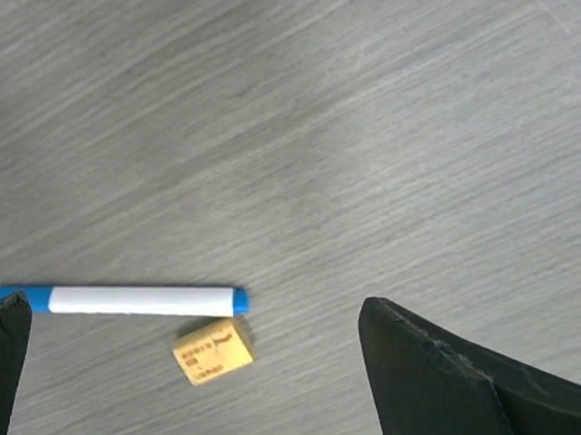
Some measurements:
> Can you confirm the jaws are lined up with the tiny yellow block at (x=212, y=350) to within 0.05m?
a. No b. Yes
a. No
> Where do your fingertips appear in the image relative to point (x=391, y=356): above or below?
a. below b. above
b. above
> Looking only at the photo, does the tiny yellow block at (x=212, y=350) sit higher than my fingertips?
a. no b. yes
a. no
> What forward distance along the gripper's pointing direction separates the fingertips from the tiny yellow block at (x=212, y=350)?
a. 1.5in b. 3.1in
a. 1.5in
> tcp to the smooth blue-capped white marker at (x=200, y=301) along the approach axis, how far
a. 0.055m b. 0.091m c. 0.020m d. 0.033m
a. 0.055m
